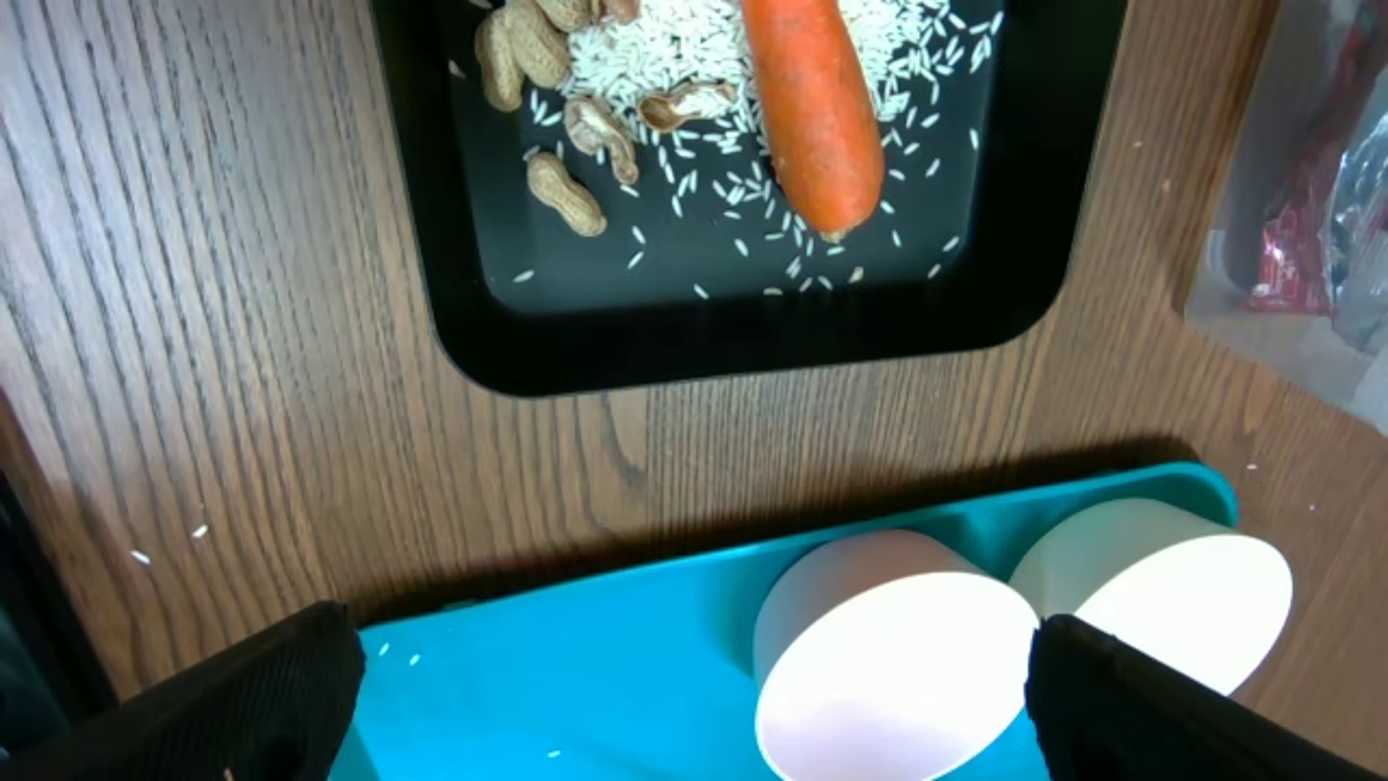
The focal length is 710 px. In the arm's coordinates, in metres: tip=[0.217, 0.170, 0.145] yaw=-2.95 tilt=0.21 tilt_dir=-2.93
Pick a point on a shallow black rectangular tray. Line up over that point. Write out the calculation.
Shallow black rectangular tray: pixel (603, 328)
Going straight down, the gripper lands at: (595, 296)
Gap right in the picture ~ 0.001 m
Gap up in the picture ~ -0.009 m
Picture right, in the arm's axes = (cos(yaw), sin(yaw)) = (cos(-2.95), sin(-2.95)) = (-0.982, -0.190)
Picture up, in the arm's axes = (-sin(yaw), cos(yaw)) = (0.190, -0.982)
Move = gap right * picture right + gap up * picture up = 0.001 * (-0.982, -0.190) + (-0.009) * (0.190, -0.982) = (-0.003, 0.009) m
Goal = tip + move = (0.217, 0.170) + (-0.003, 0.009) = (0.214, 0.179) m
Length of the move = sqrt((-0.003)**2 + 0.009**2) = 0.009 m
Lined up to begin with (within 0.02 m)? 0.009 < 0.02, so yes
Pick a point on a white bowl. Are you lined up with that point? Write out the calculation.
White bowl: pixel (1178, 584)
Going straight down, the gripper lands at: (595, 296)
Gap right in the picture ~ 0.224 m
Gap up in the picture ~ -0.118 m
Picture right, in the arm's axes = (cos(yaw), sin(yaw)) = (cos(-2.95), sin(-2.95)) = (-0.982, -0.190)
Picture up, in the arm's axes = (-sin(yaw), cos(yaw)) = (0.190, -0.982)
Move = gap right * picture right + gap up * picture up = 0.224 * (-0.982, -0.190) + (-0.118) * (0.190, -0.982) = (-0.242, 0.073) m
Goal = tip + move = (0.217, 0.170) + (-0.242, 0.073) = (-0.025, 0.243) m
Length of the move = sqrt((-0.242)**2 + 0.073**2) = 0.253 m
Lined up (within 0.02 m)? 0.253 >= 0.02, so no
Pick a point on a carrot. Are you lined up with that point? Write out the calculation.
Carrot: pixel (816, 100)
Going straight down, the gripper lands at: (595, 296)
Gap right in the picture ~ 0.058 m
Gap up in the picture ~ 0.060 m
Picture right, in the arm's axes = (cos(yaw), sin(yaw)) = (cos(-2.95), sin(-2.95)) = (-0.982, -0.190)
Picture up, in the arm's axes = (-sin(yaw), cos(yaw)) = (0.190, -0.982)
Move = gap right * picture right + gap up * picture up = 0.058 * (-0.982, -0.190) + 0.060 * (0.190, -0.982) = (-0.046, -0.070) m
Goal = tip + move = (0.217, 0.170) + (-0.046, -0.070) = (0.171, 0.100) m
Length of the move = sqrt((-0.046)**2 + (-0.070)**2) = 0.084 m
Lined up (within 0.02 m)? 0.084 >= 0.02, so no
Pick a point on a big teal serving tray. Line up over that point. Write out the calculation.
Big teal serving tray: pixel (575, 680)
Going straight down, the gripper lands at: (595, 296)
Gap right in the picture ~ -0.017 m
Gap up in the picture ~ -0.171 m
Picture right, in the arm's axes = (cos(yaw), sin(yaw)) = (cos(-2.95), sin(-2.95)) = (-0.982, -0.190)
Picture up, in the arm's axes = (-sin(yaw), cos(yaw)) = (0.190, -0.982)
Move = gap right * picture right + gap up * picture up = -0.017 * (-0.982, -0.190) + (-0.171) * (0.190, -0.982) = (-0.016, 0.171) m
Goal = tip + move = (0.217, 0.170) + (-0.016, 0.171) = (0.201, 0.341) m
Length of the move = sqrt((-0.016)**2 + 0.171**2) = 0.172 m
Lined up to begin with (within 0.02 m)? 0.172 >= 0.02, so no
